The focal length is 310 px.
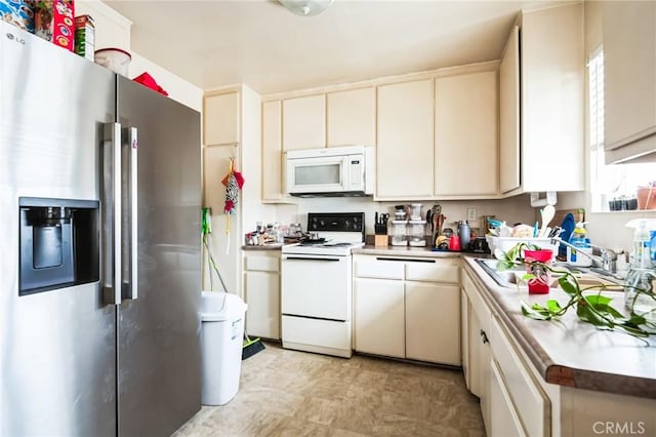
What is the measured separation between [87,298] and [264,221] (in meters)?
2.06

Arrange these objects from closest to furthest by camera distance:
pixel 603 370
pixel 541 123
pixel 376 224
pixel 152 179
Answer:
pixel 603 370 < pixel 152 179 < pixel 541 123 < pixel 376 224

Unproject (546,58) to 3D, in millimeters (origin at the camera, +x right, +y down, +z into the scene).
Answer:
(1300, -947, 1838)

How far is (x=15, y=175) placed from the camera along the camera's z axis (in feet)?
3.14

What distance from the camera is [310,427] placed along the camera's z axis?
168cm

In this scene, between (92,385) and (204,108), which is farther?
(204,108)

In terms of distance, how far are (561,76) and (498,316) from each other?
5.36 ft

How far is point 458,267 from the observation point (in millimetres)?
2248

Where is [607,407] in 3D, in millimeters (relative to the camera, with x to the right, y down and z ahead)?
(508, 344, 562)

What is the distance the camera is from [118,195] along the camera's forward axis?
4.02 feet

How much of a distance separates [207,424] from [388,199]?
2058 millimetres

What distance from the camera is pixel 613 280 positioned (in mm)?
1269

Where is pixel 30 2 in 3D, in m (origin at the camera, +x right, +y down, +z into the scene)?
(-1.20, -0.87, 1.25)

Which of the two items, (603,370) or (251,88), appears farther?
(251,88)

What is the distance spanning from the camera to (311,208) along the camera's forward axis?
324 cm

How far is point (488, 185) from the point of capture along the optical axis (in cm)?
247

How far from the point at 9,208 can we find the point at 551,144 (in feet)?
8.26

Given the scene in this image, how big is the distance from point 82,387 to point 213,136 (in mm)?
2310

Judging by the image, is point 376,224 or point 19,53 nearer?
point 19,53

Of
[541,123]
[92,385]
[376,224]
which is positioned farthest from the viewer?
[376,224]

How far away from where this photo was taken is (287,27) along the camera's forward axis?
2.04 m

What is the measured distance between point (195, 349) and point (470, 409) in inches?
64.0

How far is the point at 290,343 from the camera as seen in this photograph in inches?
104
